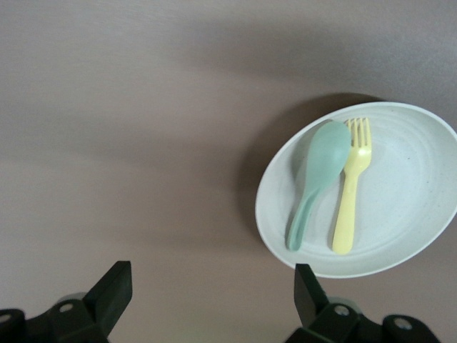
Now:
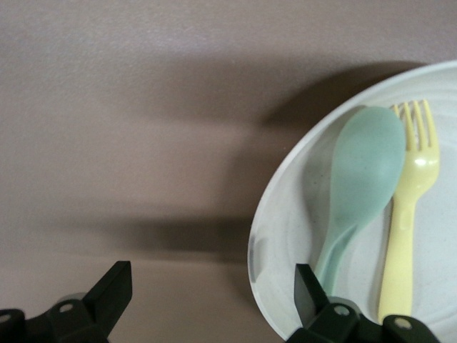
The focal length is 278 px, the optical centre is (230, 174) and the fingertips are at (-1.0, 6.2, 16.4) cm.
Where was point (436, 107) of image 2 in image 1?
[373, 122]
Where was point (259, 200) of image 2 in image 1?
[265, 170]
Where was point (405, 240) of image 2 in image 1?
[350, 200]
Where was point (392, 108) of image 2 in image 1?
[346, 122]
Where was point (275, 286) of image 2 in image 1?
[270, 222]
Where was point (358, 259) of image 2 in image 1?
[322, 209]
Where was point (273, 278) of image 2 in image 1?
[269, 217]
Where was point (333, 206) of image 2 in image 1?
[307, 175]
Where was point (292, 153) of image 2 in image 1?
[287, 143]
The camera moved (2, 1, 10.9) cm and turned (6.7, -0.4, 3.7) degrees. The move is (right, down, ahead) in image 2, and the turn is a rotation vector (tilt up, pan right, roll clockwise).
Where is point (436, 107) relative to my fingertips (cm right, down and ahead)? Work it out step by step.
Match in image 1: (373, 122)
Lens distortion: small
With the camera's turn undone = (373, 122) rotated by (-6.7, 0.4, -3.7) degrees = (370, 146)
Shift in x = 370 - 436 = -66 px
Pixels from centre = 370 - 230 = 140 px
Depth = (focal length × move right - pixels from centre × move ahead) / shift = (278 × 2 - 140 × 10.9) / (-66) = (556 - 1526) / (-66) = -970 / (-66) = 14.7 cm
Right of the camera = (x - centre x) × depth / focal length = (436 - 230) × 14.7 / 278 = 10.9 cm
Down from the camera = (y - centre y) × depth / focal length = (107 - 174) × 14.7 / 278 = -3.5 cm
From the fingertips = (right, down, depth) - fingertips = (10.9, -3.5, 14.7) - (-1.0, 6.2, 16.4) = (11.9, -9.7, -1.7) cm
Would closing now pinch that exact spot? no
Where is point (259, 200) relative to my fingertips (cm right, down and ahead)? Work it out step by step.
Match in image 1: (265, 170)
Lens distortion: small
With the camera's turn undone = (265, 170) rotated by (-6.7, 0.4, -3.7) degrees = (268, 200)
Shift in x = 268 - 259 = 9 px, too small to triangulate
Depth by eye ≈ 16.9 cm
Right of the camera = (x - centre x) × depth / focal length = (259 - 230) × 16.9 / 278 = 1.8 cm
Down from the camera = (y - centre y) × depth / focal length = (200 - 174) × 16.9 / 278 = 1.6 cm
From the fingertips = (right, down, depth) - fingertips = (1.8, 1.6, 16.9) - (-1.0, 6.2, 16.4) = (2.8, -4.6, 0.5) cm
Would closing now pinch that exact spot? no
